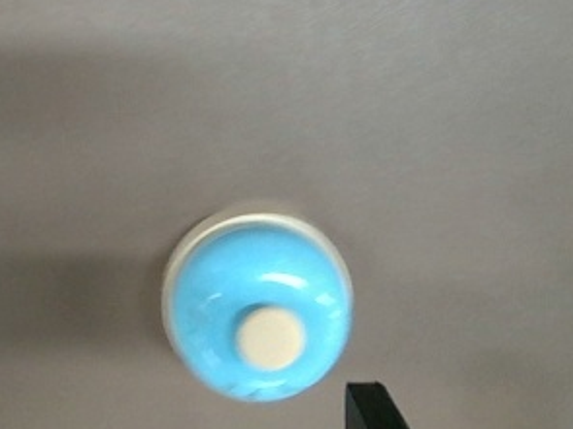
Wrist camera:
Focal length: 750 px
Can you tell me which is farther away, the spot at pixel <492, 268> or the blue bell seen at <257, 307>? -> the spot at pixel <492, 268>
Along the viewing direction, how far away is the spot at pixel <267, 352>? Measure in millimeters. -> Close to 235 millimeters.
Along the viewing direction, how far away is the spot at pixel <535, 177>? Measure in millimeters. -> About 280 millimeters from the camera.
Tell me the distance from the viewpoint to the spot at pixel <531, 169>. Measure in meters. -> 0.279 meters, roughly.
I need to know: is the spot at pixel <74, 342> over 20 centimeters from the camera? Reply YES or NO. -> YES
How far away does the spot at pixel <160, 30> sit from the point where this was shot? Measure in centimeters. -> 24.7 centimeters, roughly.
